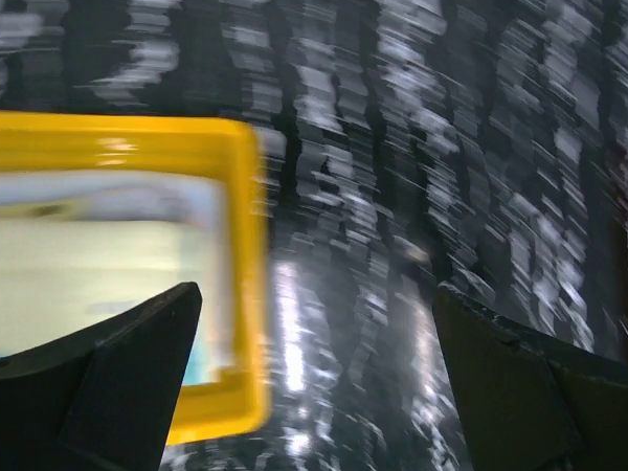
> what depth is the point at 51,108 at
Answer in cm. Digits only.
34.4
> what depth is the point at 109,270 at
Answer in cm. Digits only.
30.6
> what depth is the point at 542,468 at
Answer in cm. Digits only.
7.5
> what depth is the point at 64,180 at
Answer in cm. Digits only.
31.9
